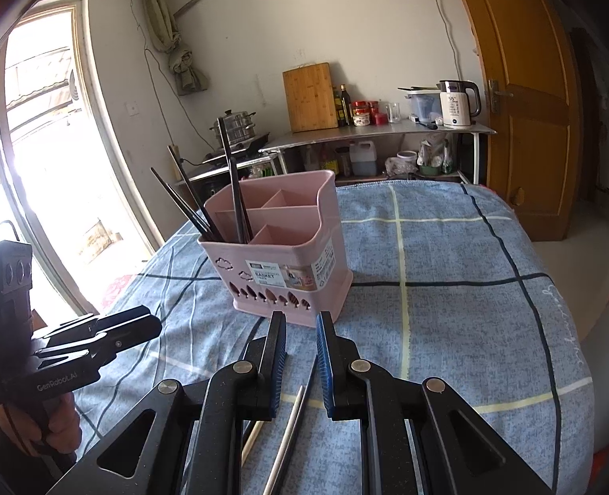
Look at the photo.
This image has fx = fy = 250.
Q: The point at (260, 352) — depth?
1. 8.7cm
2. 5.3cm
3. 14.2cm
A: 1. 8.7cm
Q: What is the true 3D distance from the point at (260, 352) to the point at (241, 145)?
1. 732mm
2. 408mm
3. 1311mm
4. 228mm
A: 3. 1311mm
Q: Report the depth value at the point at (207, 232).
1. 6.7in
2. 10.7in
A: 2. 10.7in
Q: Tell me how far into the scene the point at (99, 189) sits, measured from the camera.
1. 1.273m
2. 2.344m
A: 2. 2.344m
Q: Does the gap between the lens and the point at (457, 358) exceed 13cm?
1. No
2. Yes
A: 2. Yes
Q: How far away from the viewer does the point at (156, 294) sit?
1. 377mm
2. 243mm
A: 1. 377mm
